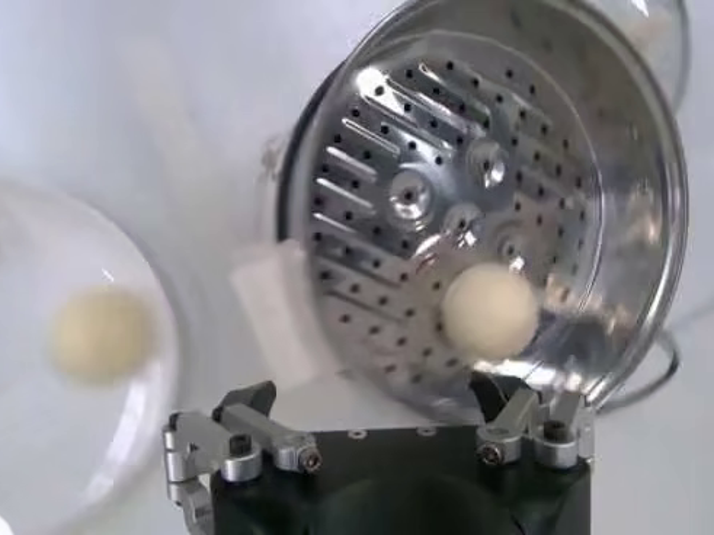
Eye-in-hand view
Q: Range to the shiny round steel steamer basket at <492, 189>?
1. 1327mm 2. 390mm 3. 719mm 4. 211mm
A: 2.
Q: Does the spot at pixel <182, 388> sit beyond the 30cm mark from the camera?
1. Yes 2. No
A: 1.
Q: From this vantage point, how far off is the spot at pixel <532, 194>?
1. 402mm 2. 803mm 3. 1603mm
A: 1.
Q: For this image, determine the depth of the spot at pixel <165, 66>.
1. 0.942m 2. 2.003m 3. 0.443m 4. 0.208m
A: 3.
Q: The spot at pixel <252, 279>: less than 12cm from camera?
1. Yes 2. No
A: 2.
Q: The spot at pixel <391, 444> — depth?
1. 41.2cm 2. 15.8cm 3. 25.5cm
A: 2.
